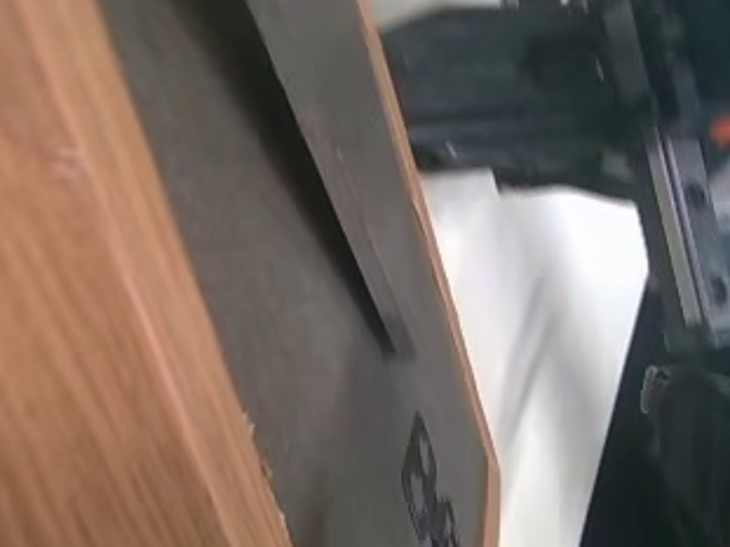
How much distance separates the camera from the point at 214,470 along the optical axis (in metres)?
0.064

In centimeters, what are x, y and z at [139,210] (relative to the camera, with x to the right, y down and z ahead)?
(-1.5, -0.4, 6.3)

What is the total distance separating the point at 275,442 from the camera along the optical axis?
0.085 meters

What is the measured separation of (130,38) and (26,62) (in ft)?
0.062

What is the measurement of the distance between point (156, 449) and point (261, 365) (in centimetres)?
2.6

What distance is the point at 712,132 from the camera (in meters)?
0.198

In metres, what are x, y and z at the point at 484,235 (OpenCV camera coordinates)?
(0.033, -0.010, 0.268)

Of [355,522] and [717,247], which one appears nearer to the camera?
[355,522]

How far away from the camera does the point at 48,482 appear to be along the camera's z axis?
0.061m

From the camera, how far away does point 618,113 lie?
0.196m

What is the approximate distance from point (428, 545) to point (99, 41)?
0.097 metres

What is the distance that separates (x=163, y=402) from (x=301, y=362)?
0.038m

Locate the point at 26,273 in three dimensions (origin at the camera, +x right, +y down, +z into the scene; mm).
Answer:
(-22, 0, 58)

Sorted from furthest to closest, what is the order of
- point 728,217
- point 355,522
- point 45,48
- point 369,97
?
point 728,217, point 369,97, point 355,522, point 45,48

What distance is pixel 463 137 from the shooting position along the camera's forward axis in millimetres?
195

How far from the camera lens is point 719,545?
0.088 m

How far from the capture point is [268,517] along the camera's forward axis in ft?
0.234

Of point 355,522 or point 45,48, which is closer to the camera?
point 45,48

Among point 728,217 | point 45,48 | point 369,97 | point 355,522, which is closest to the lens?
point 45,48

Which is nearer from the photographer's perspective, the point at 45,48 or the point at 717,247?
the point at 45,48

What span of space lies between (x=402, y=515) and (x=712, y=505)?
4.7 cm

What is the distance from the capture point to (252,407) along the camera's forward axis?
3.22 inches

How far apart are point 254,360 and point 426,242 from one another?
94 mm
